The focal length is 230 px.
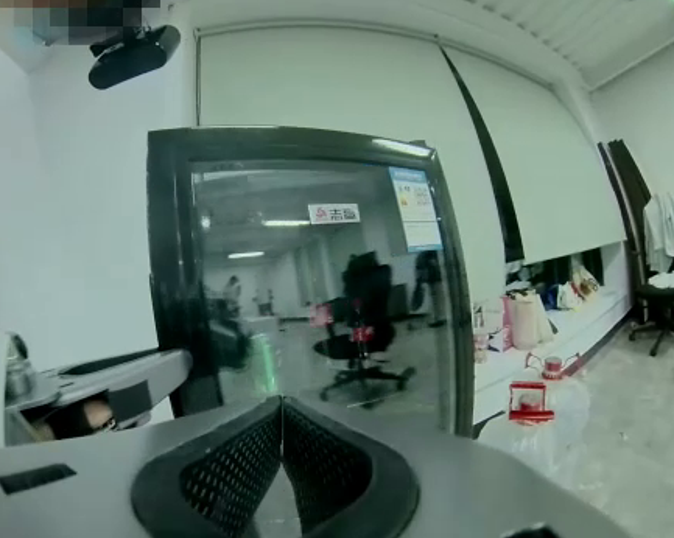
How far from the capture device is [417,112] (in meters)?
1.360

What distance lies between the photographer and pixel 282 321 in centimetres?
18.8

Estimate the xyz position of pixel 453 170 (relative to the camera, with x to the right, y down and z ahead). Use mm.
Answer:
(726, -599, 1376)

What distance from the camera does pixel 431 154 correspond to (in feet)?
1.092

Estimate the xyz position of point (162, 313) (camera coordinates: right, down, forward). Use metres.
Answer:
(-0.142, 0.036, 0.157)

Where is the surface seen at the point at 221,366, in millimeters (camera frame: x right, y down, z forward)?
(-94, 82, 169)

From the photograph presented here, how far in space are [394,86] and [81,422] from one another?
187.3 cm

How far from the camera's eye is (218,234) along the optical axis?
176 mm

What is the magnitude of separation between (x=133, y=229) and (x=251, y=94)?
94.6 cm

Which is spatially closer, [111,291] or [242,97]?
[111,291]

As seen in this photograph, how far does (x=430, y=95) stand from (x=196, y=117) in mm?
1481

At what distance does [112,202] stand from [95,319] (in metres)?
0.500

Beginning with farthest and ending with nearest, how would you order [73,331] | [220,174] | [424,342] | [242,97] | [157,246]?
[242,97]
[73,331]
[424,342]
[220,174]
[157,246]

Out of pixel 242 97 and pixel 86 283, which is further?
pixel 242 97

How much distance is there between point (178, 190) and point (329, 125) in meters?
1.226

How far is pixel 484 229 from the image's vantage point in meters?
1.401

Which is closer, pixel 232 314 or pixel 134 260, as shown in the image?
pixel 232 314

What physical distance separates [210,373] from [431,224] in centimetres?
30.3

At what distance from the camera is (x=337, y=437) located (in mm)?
70

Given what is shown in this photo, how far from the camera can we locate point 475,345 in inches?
43.04

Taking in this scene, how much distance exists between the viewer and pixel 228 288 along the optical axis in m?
0.173

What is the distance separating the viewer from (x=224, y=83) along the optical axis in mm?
1033

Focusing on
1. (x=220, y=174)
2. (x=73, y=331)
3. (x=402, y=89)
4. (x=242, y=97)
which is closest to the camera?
(x=220, y=174)
